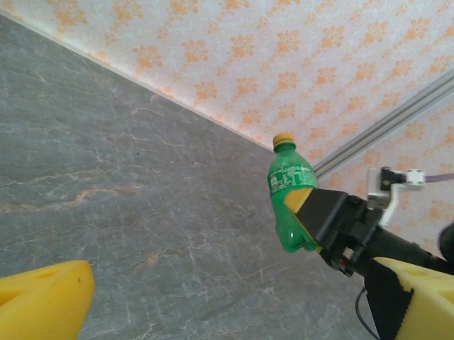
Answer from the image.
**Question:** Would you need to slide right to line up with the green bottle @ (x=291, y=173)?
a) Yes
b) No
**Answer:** a) Yes

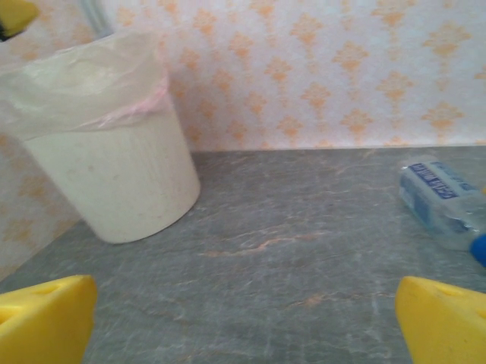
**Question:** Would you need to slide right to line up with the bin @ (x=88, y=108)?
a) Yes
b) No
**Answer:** b) No

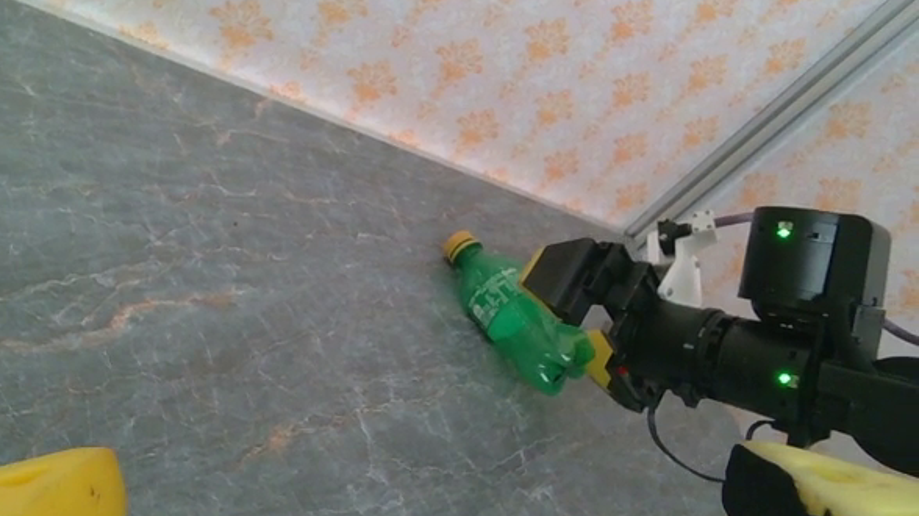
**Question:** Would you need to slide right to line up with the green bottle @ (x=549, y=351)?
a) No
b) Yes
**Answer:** b) Yes

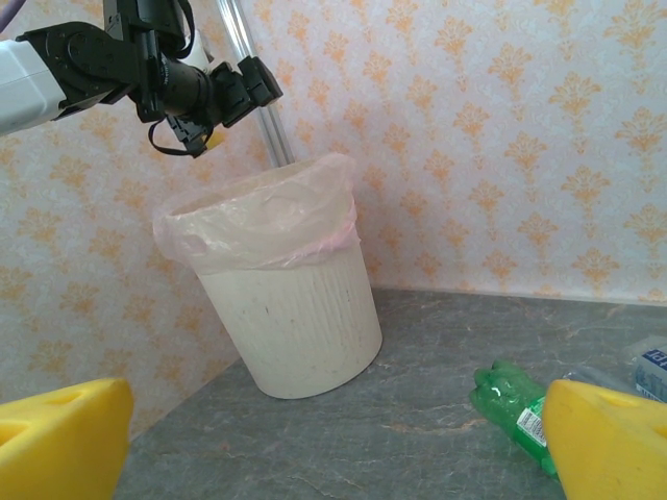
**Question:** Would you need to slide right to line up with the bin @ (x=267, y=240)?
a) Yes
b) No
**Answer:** b) No

